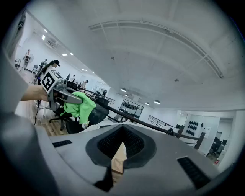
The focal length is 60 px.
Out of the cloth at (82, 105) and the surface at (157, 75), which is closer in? the cloth at (82, 105)
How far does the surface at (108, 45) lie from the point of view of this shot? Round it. 8 ft
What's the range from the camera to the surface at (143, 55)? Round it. 8 ft
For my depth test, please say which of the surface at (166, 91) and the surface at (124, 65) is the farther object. the surface at (166, 91)
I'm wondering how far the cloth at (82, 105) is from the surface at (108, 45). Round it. 11 ft
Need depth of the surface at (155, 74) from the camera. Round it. 11 ft
